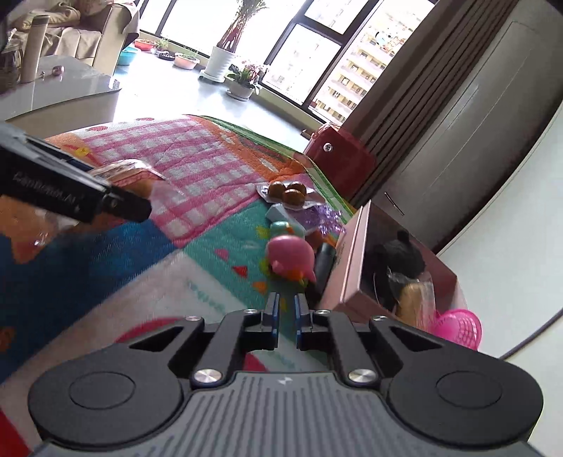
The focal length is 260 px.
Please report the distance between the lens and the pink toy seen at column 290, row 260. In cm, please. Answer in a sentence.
That's 23.6 centimetres.
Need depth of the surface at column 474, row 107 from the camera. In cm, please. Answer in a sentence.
The camera is 66.6 centimetres from the surface at column 474, row 107.
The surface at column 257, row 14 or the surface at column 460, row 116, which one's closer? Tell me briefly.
Looks like the surface at column 460, row 116.
